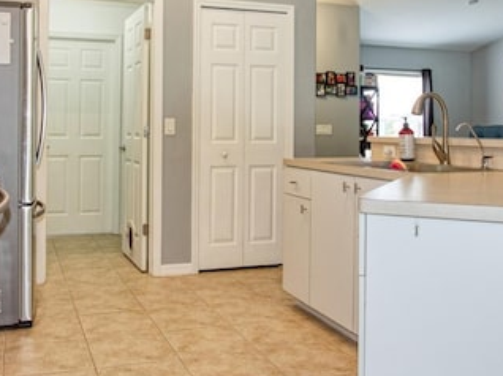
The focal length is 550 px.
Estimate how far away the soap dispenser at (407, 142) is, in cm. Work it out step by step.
Opposite edges: (406, 119), (406, 160)
Real span ≈ 22.5 cm
Span in pixels = 160 - 119 = 41 px
Distance = focal length * real span / span in pixels = 550 * 22.5 / 41 = 301.8 cm
